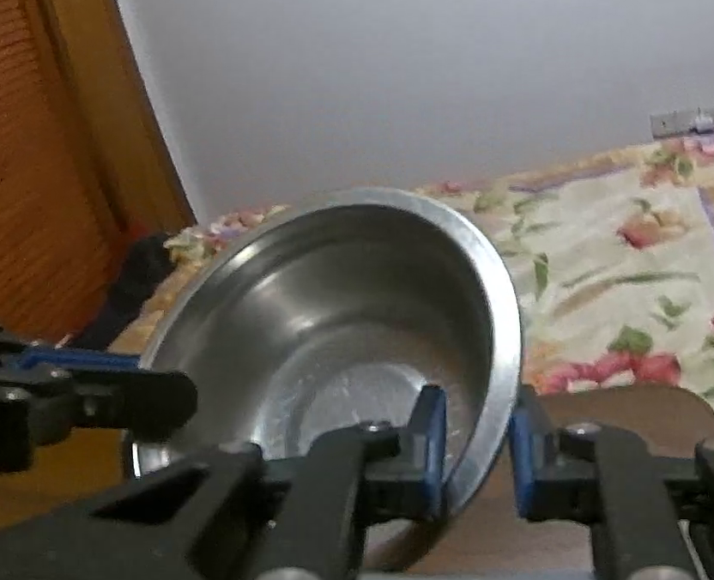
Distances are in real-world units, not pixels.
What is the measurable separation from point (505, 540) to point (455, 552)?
0.025 m

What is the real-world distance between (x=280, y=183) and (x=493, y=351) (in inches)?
90.03

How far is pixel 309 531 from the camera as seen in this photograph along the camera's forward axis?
6.9cm

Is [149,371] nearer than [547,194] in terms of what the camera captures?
Yes

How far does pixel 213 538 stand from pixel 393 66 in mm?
2073

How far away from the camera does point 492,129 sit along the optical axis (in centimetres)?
201.1

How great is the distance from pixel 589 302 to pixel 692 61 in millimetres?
1297

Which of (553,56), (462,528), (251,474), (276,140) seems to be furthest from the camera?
(276,140)

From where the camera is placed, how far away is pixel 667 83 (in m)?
1.751

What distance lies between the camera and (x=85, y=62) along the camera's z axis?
196.9 centimetres

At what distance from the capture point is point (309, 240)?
19.9cm

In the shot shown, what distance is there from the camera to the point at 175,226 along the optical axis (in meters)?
2.403

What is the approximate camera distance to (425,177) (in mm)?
2174

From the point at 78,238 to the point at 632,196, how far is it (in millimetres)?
1165

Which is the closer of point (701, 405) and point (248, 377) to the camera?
point (248, 377)

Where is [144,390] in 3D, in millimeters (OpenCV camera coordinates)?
(-66, 31, 187)

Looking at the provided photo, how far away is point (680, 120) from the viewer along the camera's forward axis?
1.798m

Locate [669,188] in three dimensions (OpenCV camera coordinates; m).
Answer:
(0.576, -0.187, 1.062)

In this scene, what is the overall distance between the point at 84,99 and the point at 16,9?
10.77 inches

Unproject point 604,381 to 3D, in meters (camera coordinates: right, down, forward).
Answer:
(0.300, 0.116, 0.731)

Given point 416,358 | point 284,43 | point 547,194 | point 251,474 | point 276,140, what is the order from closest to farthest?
point 251,474, point 416,358, point 547,194, point 284,43, point 276,140

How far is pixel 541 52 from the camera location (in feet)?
5.997
